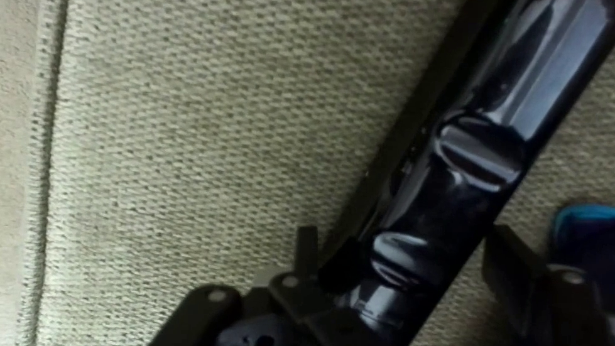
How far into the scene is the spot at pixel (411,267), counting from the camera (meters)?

0.150

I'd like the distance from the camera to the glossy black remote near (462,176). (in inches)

5.5

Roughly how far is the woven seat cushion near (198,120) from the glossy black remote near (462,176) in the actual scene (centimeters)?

9.1

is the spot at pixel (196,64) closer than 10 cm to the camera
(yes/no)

no

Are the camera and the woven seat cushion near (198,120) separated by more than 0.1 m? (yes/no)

yes

